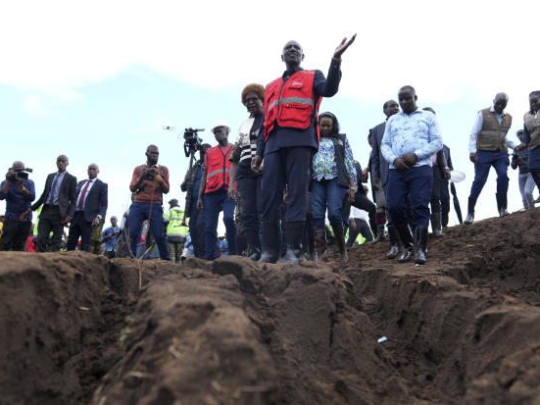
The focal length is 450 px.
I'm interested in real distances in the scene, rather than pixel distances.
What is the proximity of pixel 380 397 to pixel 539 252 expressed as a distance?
9.82 ft

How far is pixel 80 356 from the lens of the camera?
2229mm

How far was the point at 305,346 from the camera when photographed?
2.36 meters

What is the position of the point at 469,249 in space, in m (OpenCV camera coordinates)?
(2.16, 0.51, 4.90)

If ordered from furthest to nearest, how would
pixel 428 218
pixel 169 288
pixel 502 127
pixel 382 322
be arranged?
1. pixel 502 127
2. pixel 428 218
3. pixel 382 322
4. pixel 169 288

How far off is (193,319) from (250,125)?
11.7 feet

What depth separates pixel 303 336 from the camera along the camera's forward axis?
7.93ft

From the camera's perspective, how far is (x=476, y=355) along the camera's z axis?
226 cm

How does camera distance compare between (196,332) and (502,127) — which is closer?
(196,332)

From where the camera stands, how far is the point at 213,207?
6005mm

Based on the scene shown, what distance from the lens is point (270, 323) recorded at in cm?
238

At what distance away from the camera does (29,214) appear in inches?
279

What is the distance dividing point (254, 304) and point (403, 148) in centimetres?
299

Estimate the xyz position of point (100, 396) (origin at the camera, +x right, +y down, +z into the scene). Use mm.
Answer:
(-691, 791, 1817)

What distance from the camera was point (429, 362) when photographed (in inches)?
107

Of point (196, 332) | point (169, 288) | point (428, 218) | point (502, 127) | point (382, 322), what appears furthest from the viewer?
point (502, 127)

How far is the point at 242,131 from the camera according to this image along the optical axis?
16.8ft

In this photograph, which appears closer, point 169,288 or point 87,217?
point 169,288

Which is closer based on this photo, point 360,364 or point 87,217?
point 360,364

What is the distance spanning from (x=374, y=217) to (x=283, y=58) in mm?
4421

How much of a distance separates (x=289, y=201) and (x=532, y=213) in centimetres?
398

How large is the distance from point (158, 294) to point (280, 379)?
777 mm

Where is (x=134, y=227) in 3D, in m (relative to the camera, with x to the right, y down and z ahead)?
(-1.95, 0.35, 6.43)
